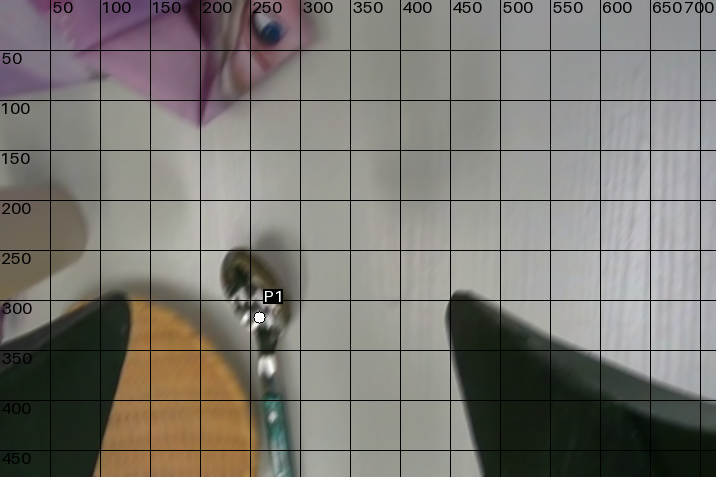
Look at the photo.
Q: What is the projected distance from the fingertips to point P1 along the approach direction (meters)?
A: 0.082 m
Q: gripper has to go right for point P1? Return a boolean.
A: false
